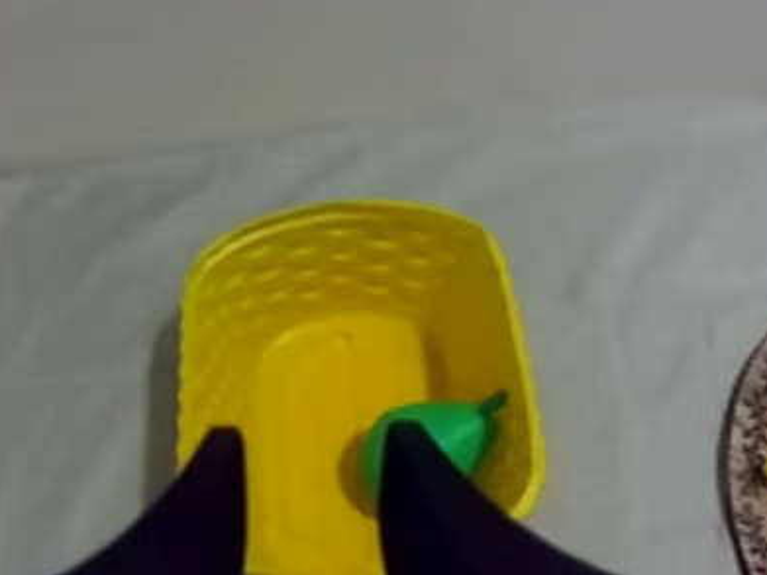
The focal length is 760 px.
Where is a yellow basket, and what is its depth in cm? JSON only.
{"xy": [322, 271], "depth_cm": 52.4}
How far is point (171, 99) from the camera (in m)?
0.644
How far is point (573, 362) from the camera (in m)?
0.518
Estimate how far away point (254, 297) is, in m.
0.518
